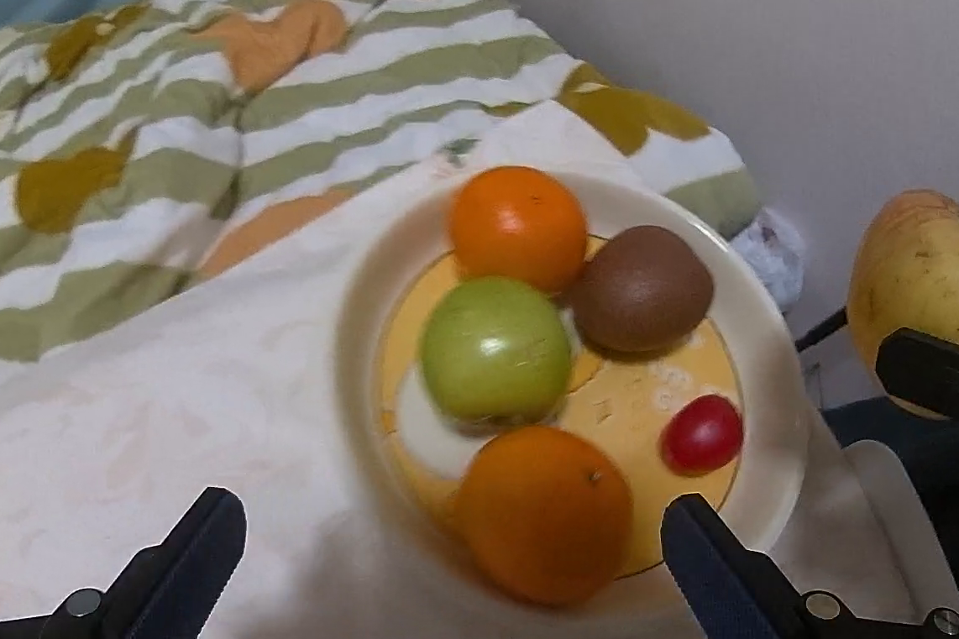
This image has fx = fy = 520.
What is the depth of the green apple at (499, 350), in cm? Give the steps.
Real size ≈ 5.2 cm
Opposite edges: (416, 354), (571, 347)
Apparent size = √((571 - 416)² + (354 - 347)²) = 155 px
Distance = focal length × real size / apparent size = 520 × 5.2 / 155 = 17.4 cm
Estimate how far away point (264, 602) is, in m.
0.163
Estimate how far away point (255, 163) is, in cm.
52.8
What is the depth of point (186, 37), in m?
0.608
